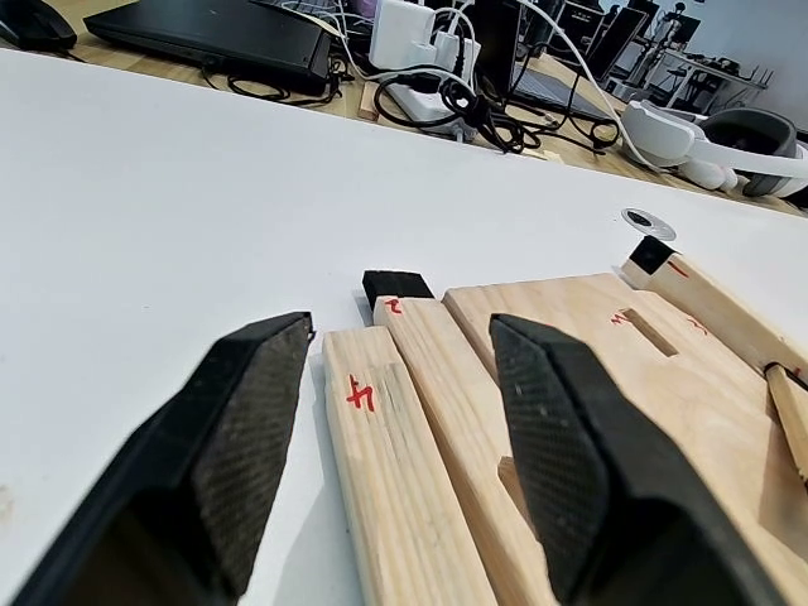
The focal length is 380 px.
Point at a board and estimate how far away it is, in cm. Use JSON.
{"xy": [417, 554], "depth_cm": 11.2}
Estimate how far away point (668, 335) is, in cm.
22.2
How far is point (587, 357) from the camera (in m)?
0.071
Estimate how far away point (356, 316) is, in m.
0.203
